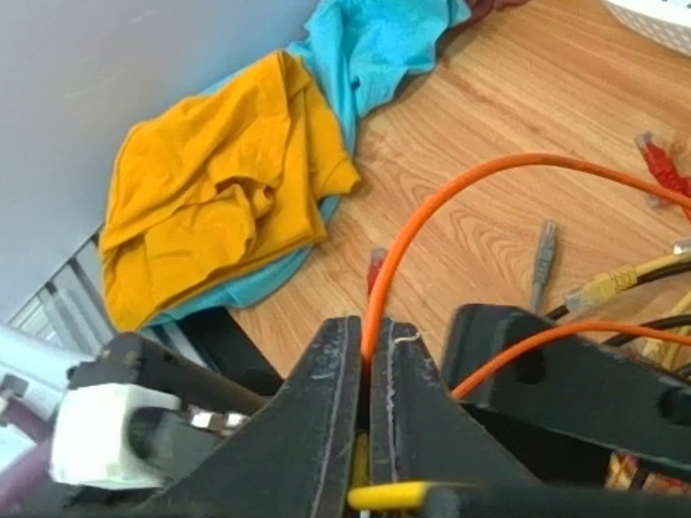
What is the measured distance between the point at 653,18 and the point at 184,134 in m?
0.364

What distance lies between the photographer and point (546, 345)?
0.191 metres

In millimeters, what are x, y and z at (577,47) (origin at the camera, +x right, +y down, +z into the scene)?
(168, -153, 675)

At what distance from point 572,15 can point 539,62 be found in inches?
1.76

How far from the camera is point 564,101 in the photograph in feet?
2.162

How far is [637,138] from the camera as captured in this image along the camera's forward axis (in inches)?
22.80

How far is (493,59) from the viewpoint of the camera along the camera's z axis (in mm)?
713

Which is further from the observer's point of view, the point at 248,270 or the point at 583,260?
the point at 248,270

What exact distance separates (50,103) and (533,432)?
2.159 feet

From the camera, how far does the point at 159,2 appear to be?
769 mm

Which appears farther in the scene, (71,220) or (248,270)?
(71,220)

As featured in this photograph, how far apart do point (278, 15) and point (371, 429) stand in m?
0.770

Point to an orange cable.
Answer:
[520,160]

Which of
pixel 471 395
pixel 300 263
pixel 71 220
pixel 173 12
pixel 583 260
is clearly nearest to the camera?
pixel 471 395

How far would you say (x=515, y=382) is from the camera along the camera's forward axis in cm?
18.9

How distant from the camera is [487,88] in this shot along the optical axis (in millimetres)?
701

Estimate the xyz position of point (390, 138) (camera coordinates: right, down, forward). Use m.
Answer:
(0.036, -0.093, 0.730)

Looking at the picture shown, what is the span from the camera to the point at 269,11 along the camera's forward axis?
82.5cm
